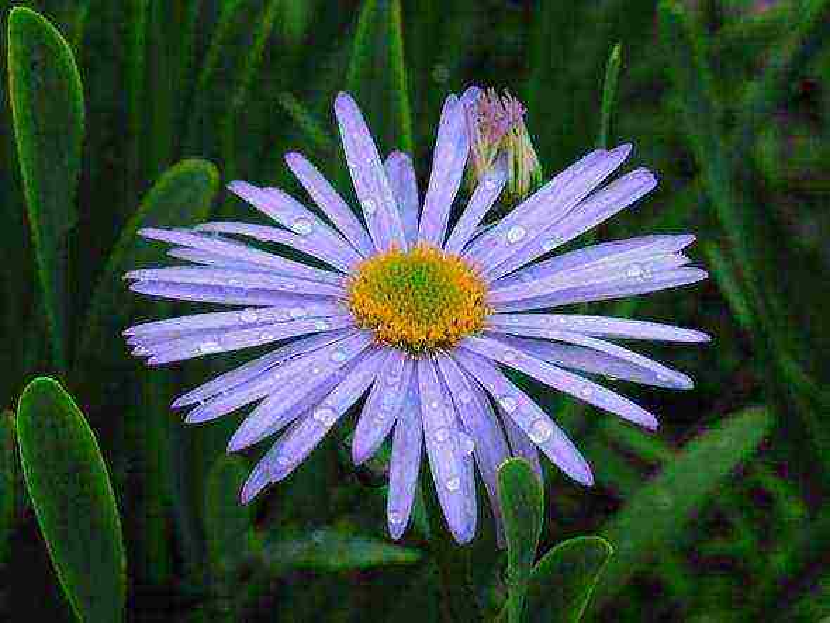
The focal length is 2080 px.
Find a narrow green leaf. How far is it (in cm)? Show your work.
Pixel: (48, 151)
Endpoints: (34, 13), (62, 367)
Size in pixels = √((62 - 34)² + (367 - 13)²) = 355 px
Actual size ≈ 3.1 cm
Depth = focal length · actual size / size in pixels = 2080 · 3.1 / 355 = 18.2 cm
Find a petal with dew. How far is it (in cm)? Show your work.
Pixel: (560, 380)
Endpoints: (464, 338), (656, 422)
Size in pixels = √((656 - 464)² + (422 - 338)²) = 210 px
Actual size ≈ 1.6 cm
Depth = focal length · actual size / size in pixels = 2080 · 1.6 / 210 = 15.8 cm
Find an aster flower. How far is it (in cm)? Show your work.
Pixel: (417, 315)
Endpoints: (125, 332), (704, 277)
Size in pixels = √((704 - 125)² + (332 - 277)²) = 582 px
Actual size ≈ 4.6 cm
Depth = focal length · actual size / size in pixels = 2080 · 4.6 / 582 = 16.4 cm
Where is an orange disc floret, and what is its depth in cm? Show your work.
Pixel: (418, 298)
Endpoints: (349, 290), (486, 305)
Size in pixels = √((486 - 349)² + (305 - 290)²) = 138 px
Actual size ≈ 1.1 cm
Depth = focal length · actual size / size in pixels = 2080 · 1.1 / 138 = 16.6 cm
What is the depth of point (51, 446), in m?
0.162
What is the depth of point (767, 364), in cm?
20.5
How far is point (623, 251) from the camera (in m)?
0.167
